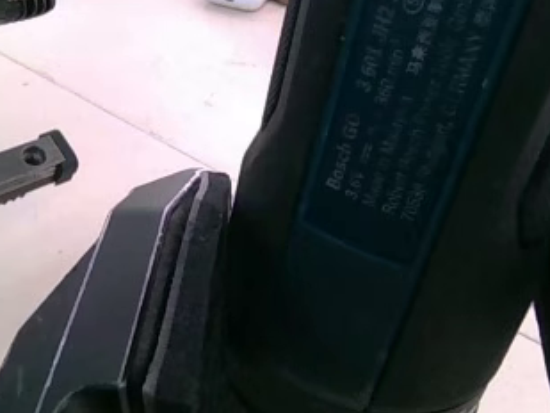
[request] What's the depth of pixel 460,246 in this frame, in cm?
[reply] 7.1 cm
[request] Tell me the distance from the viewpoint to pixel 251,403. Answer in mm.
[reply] 91 mm
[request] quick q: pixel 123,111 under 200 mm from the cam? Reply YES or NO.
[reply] NO
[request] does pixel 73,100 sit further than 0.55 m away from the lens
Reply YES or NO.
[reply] NO
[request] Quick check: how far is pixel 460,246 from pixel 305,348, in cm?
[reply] 2.2 cm
